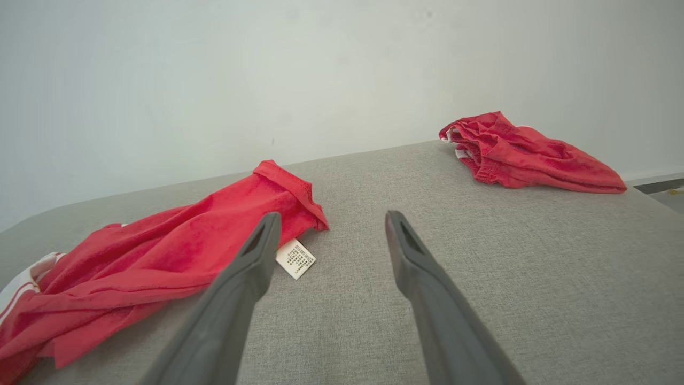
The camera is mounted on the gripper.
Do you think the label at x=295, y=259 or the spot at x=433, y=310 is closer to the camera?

It's the spot at x=433, y=310.

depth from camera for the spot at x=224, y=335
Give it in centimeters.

Close to 6.1 cm.

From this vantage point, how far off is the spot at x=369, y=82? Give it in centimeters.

It's 56.6 cm away.

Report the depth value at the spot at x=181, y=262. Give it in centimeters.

Approximately 22.0 cm.

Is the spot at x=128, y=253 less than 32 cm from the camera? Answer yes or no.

Yes

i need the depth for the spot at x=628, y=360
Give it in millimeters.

Roughly 145 mm from the viewpoint.

